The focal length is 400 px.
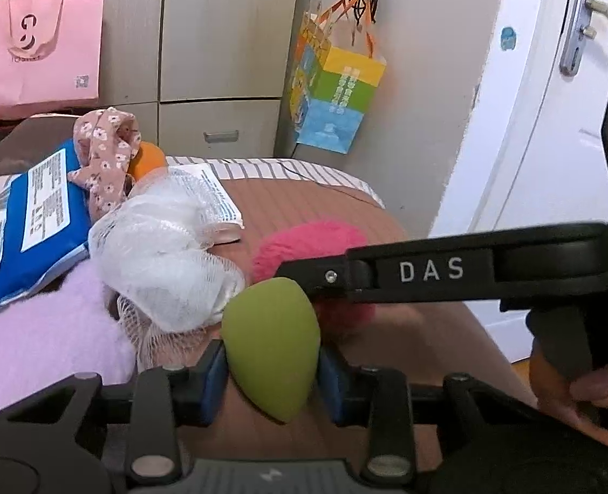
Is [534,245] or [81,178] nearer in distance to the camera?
[534,245]

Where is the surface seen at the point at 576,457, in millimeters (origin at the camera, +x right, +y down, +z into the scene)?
(51, 38, 54)

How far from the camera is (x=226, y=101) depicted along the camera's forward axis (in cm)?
101.0

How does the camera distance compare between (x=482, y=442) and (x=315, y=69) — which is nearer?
(x=482, y=442)

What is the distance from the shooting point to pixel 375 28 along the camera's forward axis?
0.676 metres

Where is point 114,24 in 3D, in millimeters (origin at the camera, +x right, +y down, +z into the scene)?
(-421, -516, 746)

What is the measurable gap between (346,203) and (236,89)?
80.4 centimetres

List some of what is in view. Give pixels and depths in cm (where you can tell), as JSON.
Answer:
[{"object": "lilac plush", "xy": [43, 337], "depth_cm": 11.7}, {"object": "blue packet", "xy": [32, 225], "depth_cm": 17.4}, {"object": "white mesh bath puff", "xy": [161, 257]}, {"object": "green teardrop sponge", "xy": [271, 343], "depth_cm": 13.8}, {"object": "floral cloth", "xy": [103, 150], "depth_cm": 17.6}, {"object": "door", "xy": [550, 102], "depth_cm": 54.2}]

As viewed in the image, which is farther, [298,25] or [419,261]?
[298,25]

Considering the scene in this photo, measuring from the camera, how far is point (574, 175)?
26.12 inches

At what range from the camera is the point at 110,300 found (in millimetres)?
149

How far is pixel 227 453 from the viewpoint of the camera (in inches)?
5.36

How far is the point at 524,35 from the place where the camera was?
1.507 ft

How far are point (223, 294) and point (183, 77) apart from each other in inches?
35.77

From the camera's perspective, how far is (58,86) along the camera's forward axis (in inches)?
25.20

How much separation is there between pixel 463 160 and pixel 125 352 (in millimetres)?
550

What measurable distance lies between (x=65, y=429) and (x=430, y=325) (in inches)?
8.03

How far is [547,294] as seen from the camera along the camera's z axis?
0.308ft
